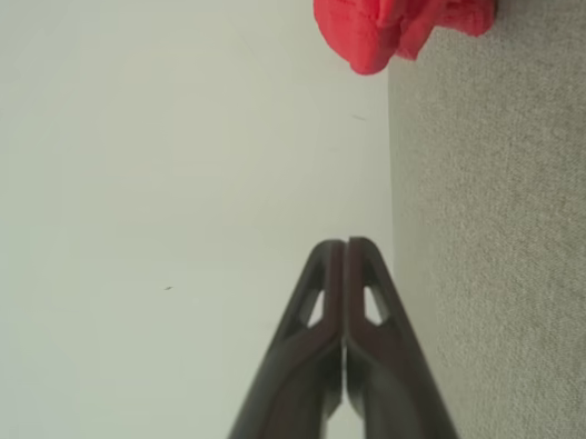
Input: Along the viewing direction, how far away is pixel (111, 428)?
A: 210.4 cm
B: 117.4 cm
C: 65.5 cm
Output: C
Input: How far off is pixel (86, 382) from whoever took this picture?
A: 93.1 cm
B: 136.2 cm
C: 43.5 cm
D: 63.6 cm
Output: D
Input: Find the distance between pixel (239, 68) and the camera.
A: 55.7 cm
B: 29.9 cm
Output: A
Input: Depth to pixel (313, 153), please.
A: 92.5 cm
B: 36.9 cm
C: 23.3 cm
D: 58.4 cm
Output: D
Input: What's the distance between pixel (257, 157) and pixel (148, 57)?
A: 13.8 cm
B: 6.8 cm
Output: A
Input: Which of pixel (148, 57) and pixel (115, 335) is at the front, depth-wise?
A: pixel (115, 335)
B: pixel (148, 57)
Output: B
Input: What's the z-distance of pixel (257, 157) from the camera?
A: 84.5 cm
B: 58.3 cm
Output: B
